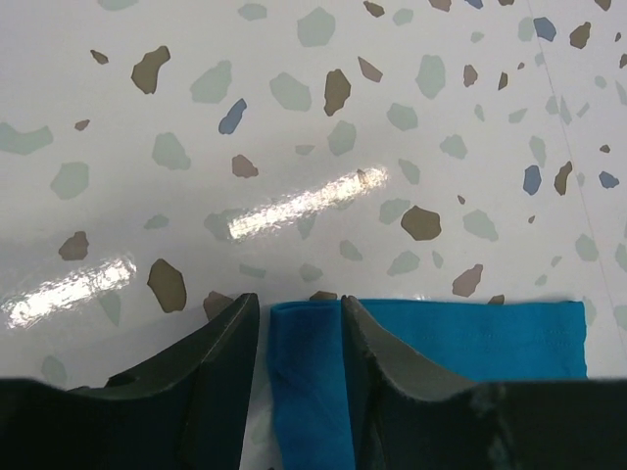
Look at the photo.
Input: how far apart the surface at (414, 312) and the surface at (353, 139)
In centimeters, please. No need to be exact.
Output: 8 centimeters
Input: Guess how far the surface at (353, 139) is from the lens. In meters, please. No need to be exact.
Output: 0.17 meters
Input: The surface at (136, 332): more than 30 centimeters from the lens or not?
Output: No
